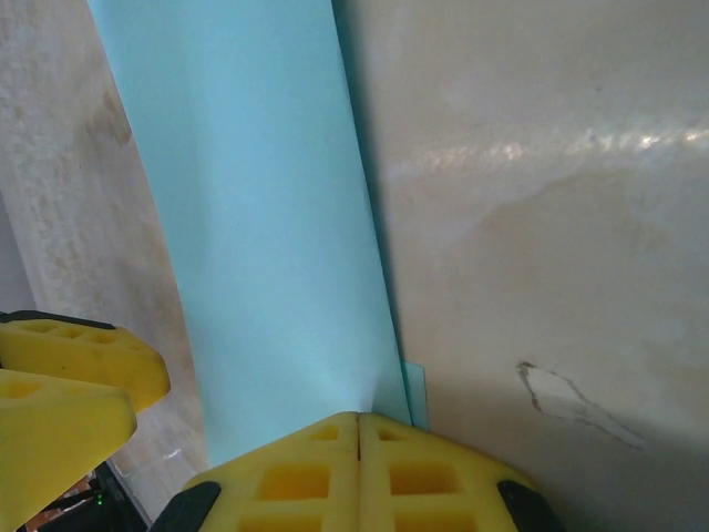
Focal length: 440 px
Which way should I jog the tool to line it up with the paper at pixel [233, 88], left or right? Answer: Should be left.
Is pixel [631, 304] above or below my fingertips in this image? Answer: In the image, pixel [631, 304] is above the fingertips.
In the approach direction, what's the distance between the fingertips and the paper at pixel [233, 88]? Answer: About 36 mm along the axis.
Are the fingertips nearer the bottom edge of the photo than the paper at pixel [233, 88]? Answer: Yes.
